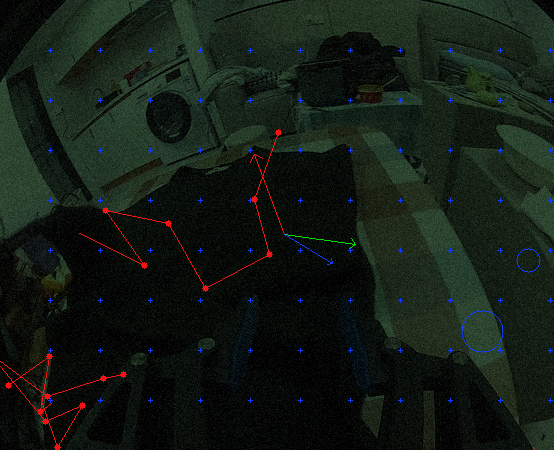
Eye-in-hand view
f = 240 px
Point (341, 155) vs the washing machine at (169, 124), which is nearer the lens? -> Point (341, 155).
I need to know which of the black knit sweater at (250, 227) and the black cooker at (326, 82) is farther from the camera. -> The black cooker.
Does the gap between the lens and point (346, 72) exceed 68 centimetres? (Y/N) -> Y.
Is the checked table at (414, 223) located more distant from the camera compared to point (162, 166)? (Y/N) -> N.
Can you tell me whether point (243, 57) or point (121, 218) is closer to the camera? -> Point (121, 218).
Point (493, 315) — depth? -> 14.9 centimetres.
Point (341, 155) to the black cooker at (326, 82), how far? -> 78.6 centimetres.
